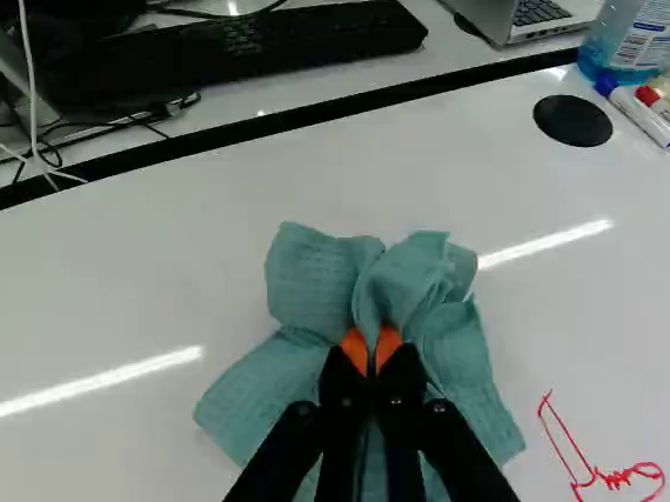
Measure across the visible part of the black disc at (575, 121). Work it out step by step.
Actual span: about 9.1 cm
Endpoints: (533, 107), (611, 134)
Span in the image = sqrt((611 - 533)^2 + (134 - 107)^2) = 83 px
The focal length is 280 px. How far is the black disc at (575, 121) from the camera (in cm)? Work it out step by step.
Depth = focal length * actual span / span in the image = 280 * 9.1 / 83 = 30.7 cm
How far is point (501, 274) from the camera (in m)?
0.24
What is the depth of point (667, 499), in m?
0.17
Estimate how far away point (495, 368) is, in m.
0.21
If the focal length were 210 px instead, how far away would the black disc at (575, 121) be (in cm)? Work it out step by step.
Depth = focal length * actual span / span in the image = 210 * 9.1 / 83 = 23.0 cm
